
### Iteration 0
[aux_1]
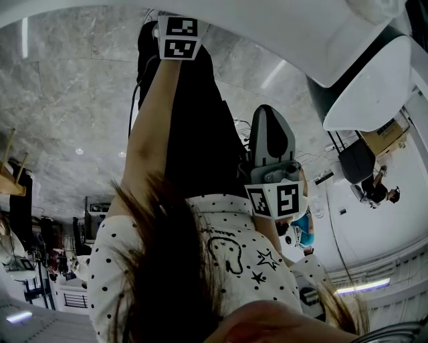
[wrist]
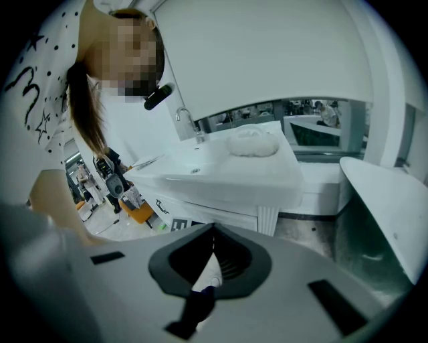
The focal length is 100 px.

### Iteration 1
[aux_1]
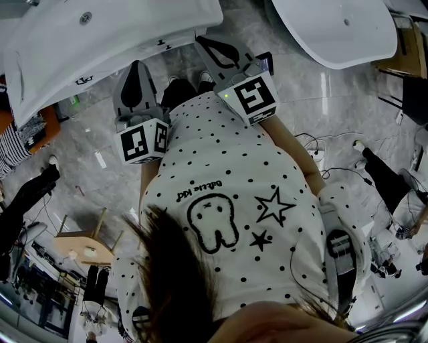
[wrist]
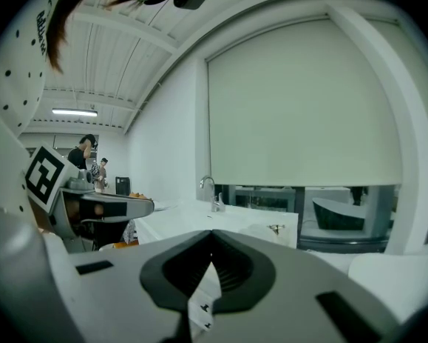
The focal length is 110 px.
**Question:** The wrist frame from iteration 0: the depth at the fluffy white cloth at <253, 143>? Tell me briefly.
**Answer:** About 28.2 cm.

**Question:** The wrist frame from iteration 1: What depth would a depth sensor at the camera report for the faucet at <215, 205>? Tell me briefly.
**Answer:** Around 73.6 cm.

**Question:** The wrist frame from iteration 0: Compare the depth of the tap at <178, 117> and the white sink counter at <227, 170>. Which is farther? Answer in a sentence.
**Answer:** The tap, it's more distant.

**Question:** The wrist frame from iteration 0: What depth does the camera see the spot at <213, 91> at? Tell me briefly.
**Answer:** Roughly 65.4 cm.

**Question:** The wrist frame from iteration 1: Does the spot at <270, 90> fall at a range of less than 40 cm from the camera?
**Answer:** nope

